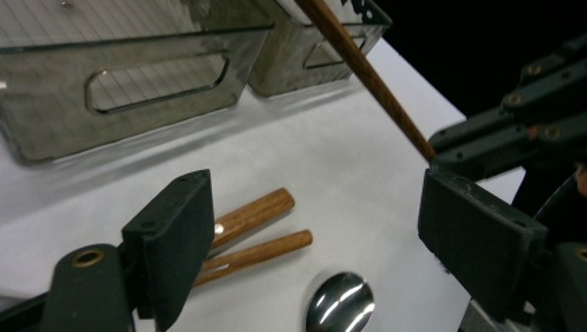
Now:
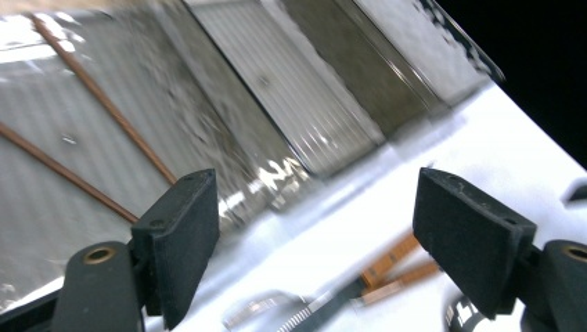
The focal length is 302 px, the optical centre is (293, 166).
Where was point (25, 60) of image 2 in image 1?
out of view
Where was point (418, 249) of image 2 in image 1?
[277, 222]
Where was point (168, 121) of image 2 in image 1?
out of view
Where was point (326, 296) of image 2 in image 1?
hidden
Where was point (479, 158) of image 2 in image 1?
[379, 124]
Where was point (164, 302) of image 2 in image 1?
on the gripper
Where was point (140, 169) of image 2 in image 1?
out of view
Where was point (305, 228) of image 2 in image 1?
[77, 190]
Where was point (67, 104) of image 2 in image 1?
out of view
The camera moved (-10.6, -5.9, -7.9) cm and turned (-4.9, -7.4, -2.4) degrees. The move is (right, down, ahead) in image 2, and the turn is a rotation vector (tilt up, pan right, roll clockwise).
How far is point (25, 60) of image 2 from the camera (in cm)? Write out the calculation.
Match in image 1: out of view, so can't triangulate
Depth ≈ 23.7 cm
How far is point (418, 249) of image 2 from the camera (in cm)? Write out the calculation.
Match in image 1: (277, 222)
Lens distortion: small
With the camera's turn undone = (277, 222) rotated by (4.9, 7.4, 2.4) degrees = (314, 196)
Disparity in x = 314 - 418 = -104 px
Pixels from centre = 314 - 293 = 21 px
Depth = (focal length * move right - pixels from centre * move ahead) / disparity = (302 * (-10.6) - 21 * (-7.9)) / (-104) = (-3201.2 - (-165.9)) / (-104) = -3035.3 / (-104) = 29.2 cm
